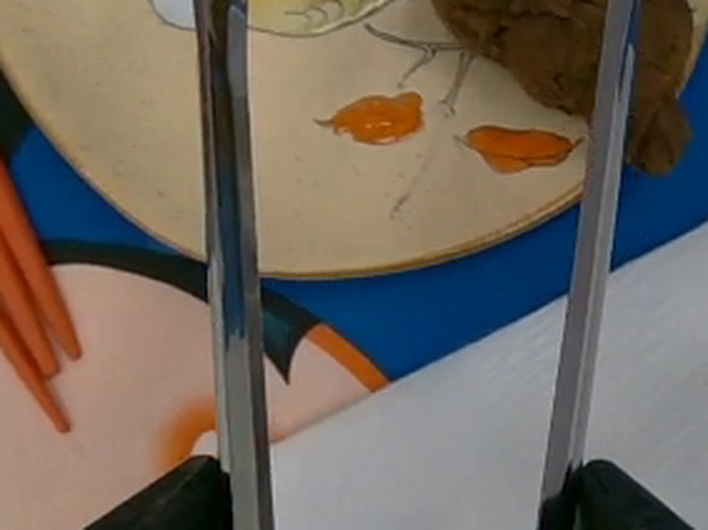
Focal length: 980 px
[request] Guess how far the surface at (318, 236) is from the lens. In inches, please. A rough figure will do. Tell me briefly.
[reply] The surface at (318, 236) lies at roughly 10 inches from the camera.
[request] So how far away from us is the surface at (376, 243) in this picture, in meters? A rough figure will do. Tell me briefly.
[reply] Along the camera's viewing axis, the surface at (376, 243) is 0.26 meters out.
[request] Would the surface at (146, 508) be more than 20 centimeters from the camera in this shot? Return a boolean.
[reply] False
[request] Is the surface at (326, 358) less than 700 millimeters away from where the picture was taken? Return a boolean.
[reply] True
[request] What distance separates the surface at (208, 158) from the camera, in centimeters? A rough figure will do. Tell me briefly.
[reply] The surface at (208, 158) has a depth from the camera of 27 centimeters.
